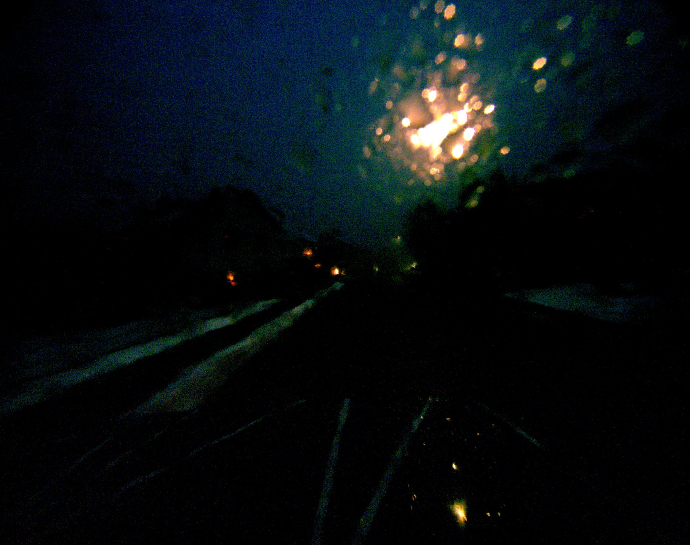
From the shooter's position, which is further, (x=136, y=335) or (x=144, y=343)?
(x=136, y=335)

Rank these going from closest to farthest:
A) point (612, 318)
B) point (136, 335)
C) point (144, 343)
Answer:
point (144, 343), point (612, 318), point (136, 335)

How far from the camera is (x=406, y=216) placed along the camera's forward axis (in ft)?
148

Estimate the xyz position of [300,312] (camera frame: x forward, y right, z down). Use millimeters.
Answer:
(9624, -1755, 1562)

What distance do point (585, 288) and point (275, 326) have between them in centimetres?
1198

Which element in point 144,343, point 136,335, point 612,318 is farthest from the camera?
point 136,335

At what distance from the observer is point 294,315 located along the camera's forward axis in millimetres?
8861

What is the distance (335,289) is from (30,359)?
14608 millimetres

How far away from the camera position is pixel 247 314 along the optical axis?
30.2ft

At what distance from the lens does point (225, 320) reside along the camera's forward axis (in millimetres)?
7951

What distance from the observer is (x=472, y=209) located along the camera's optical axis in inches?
1143

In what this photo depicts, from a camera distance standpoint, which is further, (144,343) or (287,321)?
(287,321)

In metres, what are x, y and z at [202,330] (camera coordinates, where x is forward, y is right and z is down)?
(6.70, -3.84, 1.56)

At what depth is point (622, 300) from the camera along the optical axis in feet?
25.5

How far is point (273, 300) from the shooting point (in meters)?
12.6

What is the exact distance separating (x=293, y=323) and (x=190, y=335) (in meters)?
2.77

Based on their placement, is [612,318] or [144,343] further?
[612,318]

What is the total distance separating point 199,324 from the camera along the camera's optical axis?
23.9 feet

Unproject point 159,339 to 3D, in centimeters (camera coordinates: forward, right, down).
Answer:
(563, -421, 151)

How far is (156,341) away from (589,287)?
14676mm

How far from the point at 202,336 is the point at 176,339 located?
1.78ft

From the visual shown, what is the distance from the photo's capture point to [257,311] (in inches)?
388

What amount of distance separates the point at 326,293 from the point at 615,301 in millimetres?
12796
